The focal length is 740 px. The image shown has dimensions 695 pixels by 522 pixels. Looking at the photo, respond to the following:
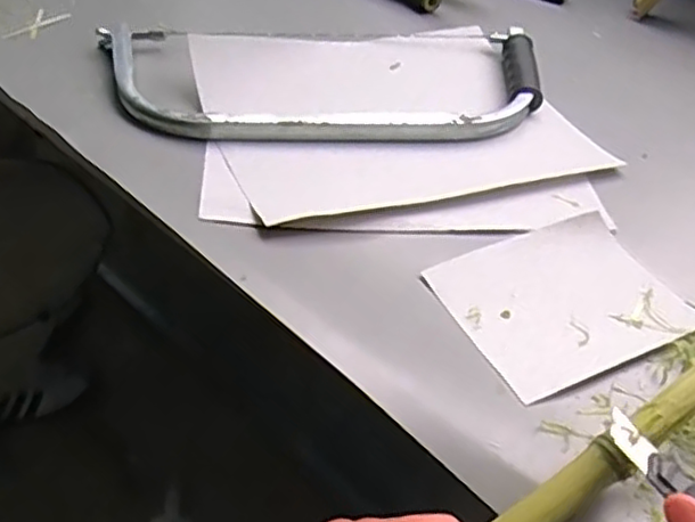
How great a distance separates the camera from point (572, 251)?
0.480 m

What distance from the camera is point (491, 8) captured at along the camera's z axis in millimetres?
722

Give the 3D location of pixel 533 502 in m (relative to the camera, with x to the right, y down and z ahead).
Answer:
(0.082, 0.105, 0.326)

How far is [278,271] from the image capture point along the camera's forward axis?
1.454 feet

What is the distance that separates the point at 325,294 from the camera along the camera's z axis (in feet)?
1.406

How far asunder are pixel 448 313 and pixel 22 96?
36.4 centimetres

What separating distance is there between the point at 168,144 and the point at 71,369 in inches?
33.62

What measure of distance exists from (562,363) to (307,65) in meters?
0.344

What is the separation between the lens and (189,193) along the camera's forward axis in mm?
489

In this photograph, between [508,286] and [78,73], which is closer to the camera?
[508,286]

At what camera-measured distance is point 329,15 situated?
2.462ft

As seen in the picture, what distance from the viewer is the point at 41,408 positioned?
1280mm

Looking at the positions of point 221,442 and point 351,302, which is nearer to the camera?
point 351,302

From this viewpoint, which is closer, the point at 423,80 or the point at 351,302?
the point at 351,302

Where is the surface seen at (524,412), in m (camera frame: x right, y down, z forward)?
(0.091, 0.077, 0.382)

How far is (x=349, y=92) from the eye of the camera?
2.067ft

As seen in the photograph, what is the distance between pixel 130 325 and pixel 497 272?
0.966 m

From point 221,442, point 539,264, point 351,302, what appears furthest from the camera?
point 221,442

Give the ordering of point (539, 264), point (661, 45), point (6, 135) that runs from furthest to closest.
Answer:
point (6, 135)
point (661, 45)
point (539, 264)

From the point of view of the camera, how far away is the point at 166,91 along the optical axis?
0.617 m

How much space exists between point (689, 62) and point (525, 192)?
0.302 m

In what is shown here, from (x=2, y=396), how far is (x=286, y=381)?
1.576 feet

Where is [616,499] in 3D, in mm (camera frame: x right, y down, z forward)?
(124, 110, 344)
